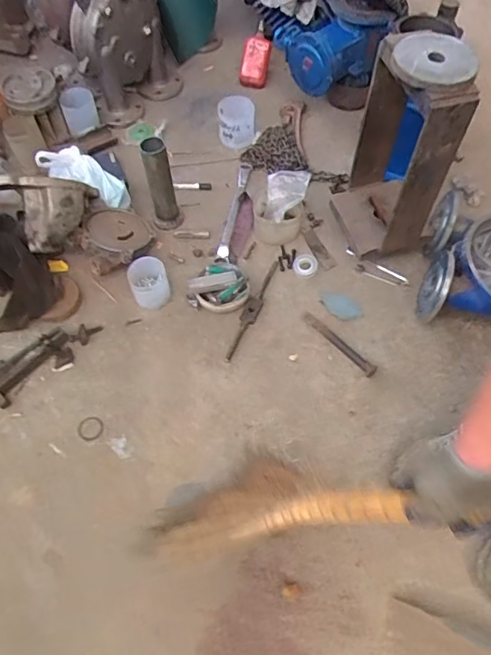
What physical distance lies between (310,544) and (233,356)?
1.363ft

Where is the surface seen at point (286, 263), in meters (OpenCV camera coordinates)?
(0.104, -0.157, 1.235)

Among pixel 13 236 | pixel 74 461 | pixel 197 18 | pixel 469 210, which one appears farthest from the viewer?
pixel 197 18

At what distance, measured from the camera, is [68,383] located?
109.6 cm

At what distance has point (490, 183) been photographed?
1351 millimetres

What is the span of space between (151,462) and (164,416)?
96 millimetres

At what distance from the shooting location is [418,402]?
1051 millimetres

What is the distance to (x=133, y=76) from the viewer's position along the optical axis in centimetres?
141.5

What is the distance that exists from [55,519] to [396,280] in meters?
0.898

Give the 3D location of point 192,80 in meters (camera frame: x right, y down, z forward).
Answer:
(-0.154, -0.736, 1.509)

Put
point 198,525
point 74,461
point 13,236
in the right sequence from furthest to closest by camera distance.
point 13,236, point 74,461, point 198,525

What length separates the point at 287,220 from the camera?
1223 millimetres

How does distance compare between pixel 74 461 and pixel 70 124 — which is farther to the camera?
pixel 70 124

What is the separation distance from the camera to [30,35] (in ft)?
4.982

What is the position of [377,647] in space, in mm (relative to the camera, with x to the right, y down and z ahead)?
(222, 539, 824)

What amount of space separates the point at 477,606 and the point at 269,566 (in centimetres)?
36.9

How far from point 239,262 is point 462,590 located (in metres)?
0.839

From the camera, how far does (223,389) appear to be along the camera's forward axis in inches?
42.24

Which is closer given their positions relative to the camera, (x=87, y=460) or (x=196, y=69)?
(x=87, y=460)

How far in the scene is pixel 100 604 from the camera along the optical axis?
891mm

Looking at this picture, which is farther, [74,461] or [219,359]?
[219,359]

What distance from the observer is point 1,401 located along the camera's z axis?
1051 millimetres

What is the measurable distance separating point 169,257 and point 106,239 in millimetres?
152
